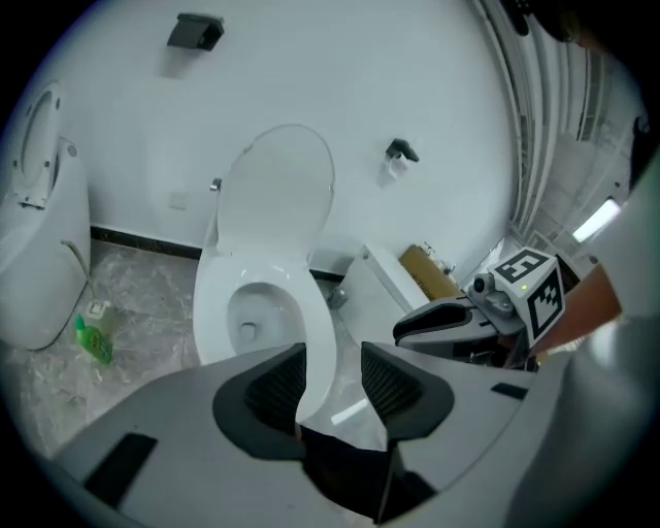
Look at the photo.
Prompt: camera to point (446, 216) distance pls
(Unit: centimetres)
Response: Roughly 128.8 cm

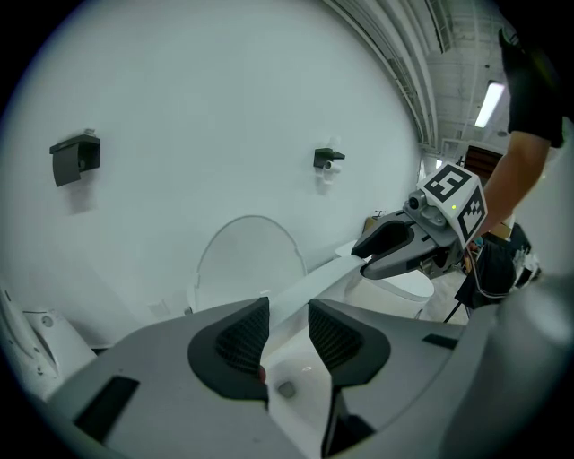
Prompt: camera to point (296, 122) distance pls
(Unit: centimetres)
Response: Roughly 56.1 cm

